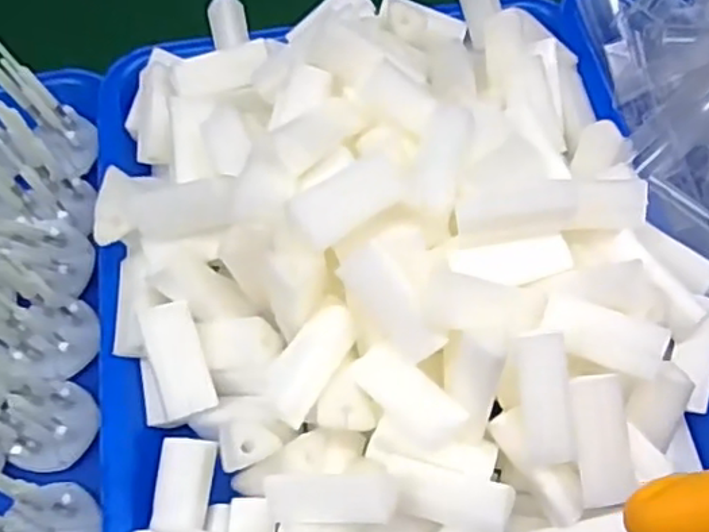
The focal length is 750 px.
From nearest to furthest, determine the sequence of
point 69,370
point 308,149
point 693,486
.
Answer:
point 693,486, point 308,149, point 69,370

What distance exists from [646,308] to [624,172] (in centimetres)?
7.1

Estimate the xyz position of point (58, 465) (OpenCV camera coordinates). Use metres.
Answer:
(-0.123, 0.085, 0.330)

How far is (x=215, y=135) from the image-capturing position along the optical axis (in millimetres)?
326

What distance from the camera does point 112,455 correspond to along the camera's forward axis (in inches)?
12.01

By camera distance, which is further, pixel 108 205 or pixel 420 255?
pixel 108 205

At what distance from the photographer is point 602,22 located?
38.6 cm

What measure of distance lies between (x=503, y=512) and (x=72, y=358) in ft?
0.686

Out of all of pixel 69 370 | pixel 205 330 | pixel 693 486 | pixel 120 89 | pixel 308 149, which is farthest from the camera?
pixel 120 89

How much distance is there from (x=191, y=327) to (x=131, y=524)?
0.078m

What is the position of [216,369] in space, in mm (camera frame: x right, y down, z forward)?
(-56, 43, 320)

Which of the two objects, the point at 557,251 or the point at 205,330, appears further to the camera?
the point at 205,330

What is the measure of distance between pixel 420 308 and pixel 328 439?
0.206 ft

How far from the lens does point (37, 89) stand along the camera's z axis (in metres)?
0.382

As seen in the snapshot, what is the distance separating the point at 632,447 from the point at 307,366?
12.3cm

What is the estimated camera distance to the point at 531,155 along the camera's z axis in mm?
317

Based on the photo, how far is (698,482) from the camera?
161 millimetres

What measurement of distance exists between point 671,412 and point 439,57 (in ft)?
0.649

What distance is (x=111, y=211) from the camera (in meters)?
0.320

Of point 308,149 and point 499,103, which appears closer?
point 308,149

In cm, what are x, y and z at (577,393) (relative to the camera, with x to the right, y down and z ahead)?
(7.7, 4.4, 25.2)

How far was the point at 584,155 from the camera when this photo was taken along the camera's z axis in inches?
12.70

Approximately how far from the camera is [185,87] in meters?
0.369
